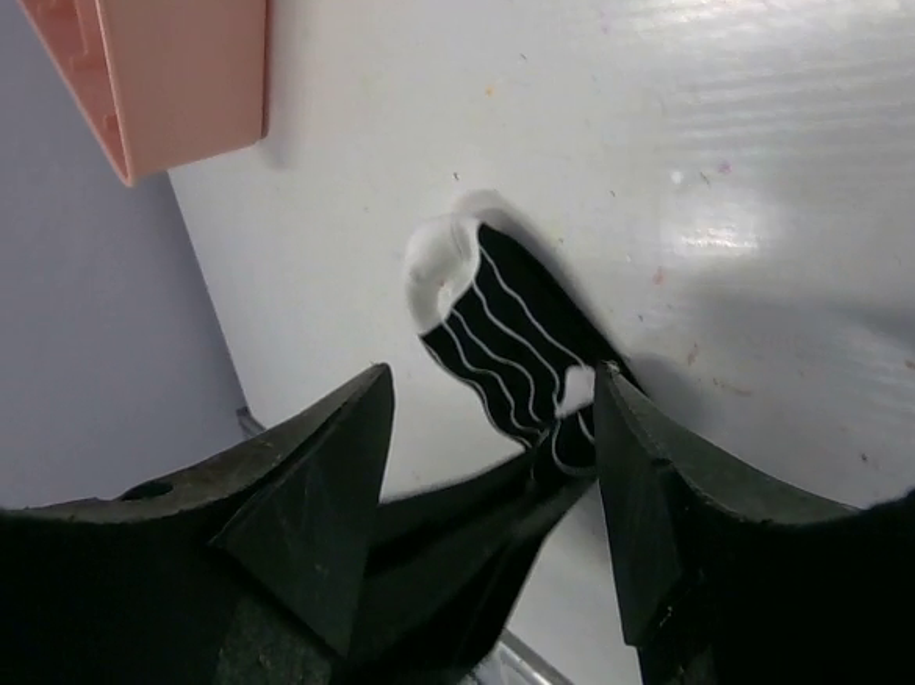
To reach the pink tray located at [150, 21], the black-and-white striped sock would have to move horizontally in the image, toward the left.
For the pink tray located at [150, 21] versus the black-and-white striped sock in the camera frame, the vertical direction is up.
